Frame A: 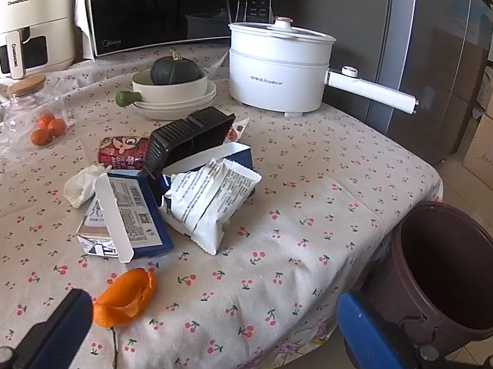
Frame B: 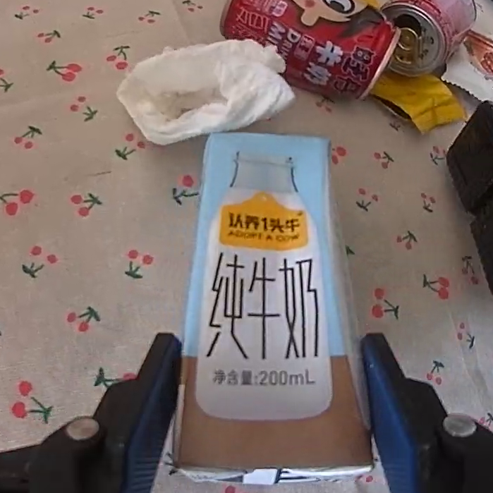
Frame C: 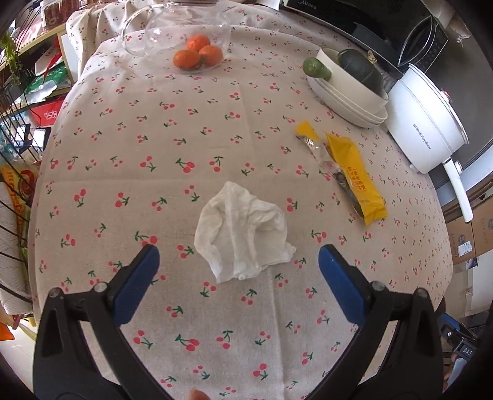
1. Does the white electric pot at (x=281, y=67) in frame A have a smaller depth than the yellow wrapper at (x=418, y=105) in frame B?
no
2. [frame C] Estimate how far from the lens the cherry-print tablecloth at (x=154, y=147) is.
6.5 in
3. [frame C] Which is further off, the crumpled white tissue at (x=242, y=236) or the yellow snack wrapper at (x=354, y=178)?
the yellow snack wrapper
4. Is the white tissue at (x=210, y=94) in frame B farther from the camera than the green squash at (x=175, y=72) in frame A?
no
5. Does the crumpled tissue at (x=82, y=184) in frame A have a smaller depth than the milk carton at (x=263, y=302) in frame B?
no
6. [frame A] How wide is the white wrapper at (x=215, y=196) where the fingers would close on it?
2.8 in
